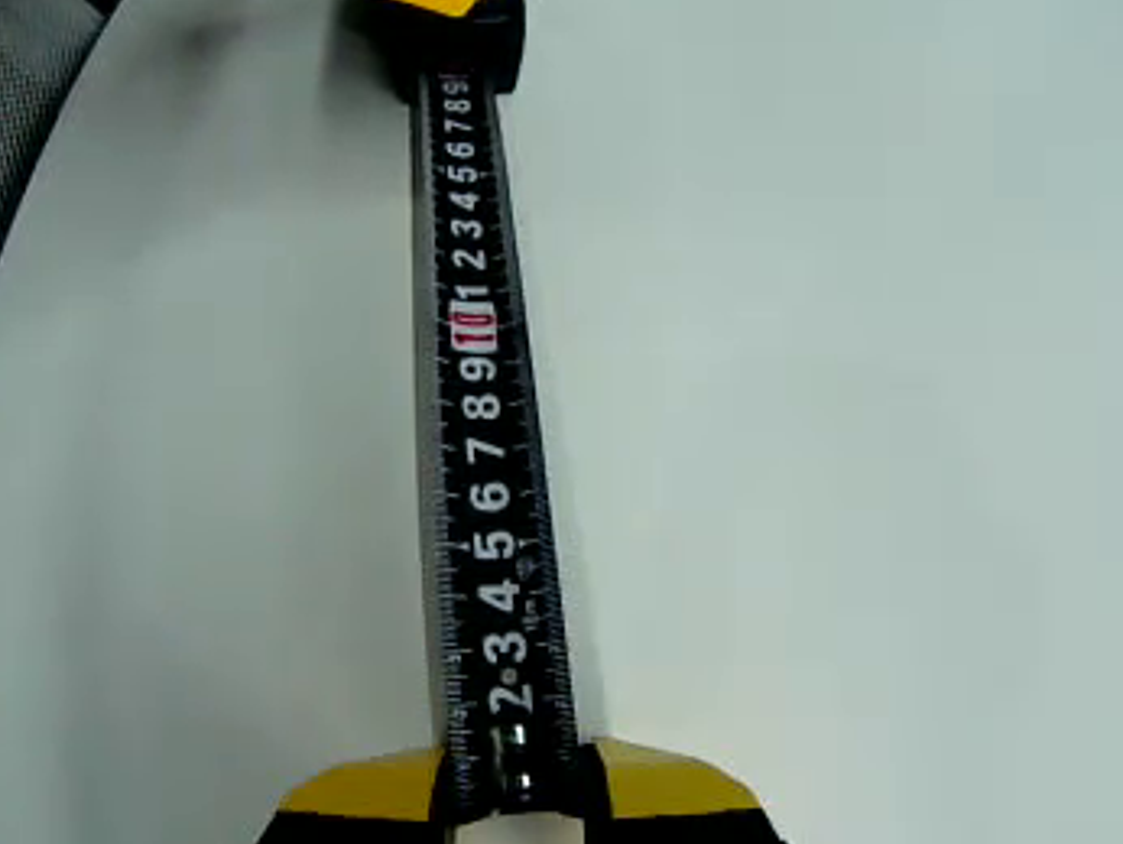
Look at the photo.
Is the black tape measure's width bigger than 0.05 m? No.
What depth would a depth sensor at the camera report for the black tape measure? ~0.118 m.
